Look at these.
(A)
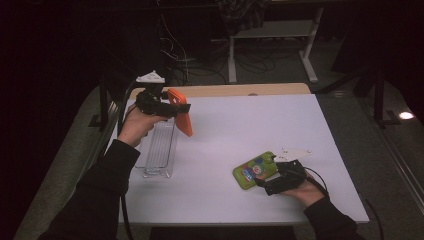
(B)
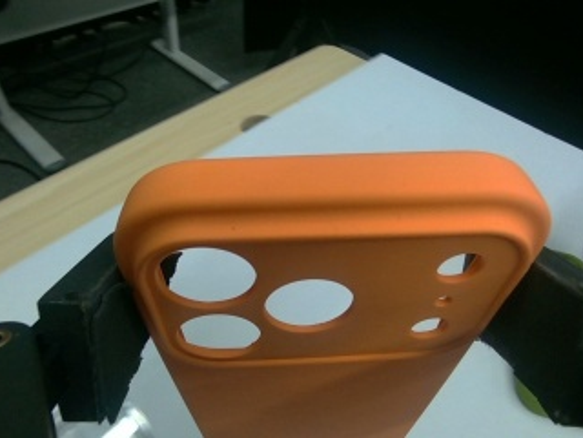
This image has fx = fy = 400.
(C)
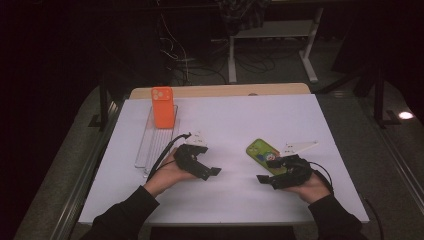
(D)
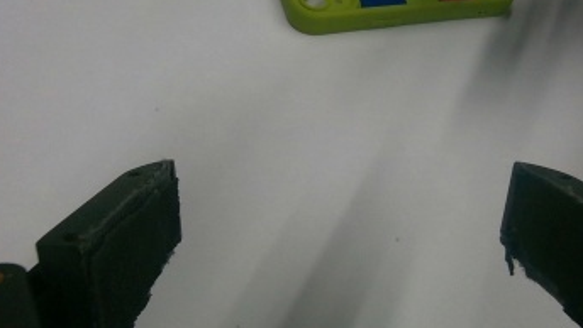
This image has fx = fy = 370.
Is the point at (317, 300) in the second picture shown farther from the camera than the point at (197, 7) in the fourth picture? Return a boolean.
true

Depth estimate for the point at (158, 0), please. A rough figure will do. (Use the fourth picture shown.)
215mm

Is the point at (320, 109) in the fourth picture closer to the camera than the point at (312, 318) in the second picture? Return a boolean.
true

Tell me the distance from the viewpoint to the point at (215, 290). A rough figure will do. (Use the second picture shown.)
319mm

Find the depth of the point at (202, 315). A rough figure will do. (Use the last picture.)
141mm

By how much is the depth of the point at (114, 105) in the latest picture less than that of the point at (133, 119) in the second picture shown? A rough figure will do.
1337mm

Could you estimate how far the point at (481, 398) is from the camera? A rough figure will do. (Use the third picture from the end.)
289mm

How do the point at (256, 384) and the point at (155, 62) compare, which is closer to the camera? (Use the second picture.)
the point at (256, 384)

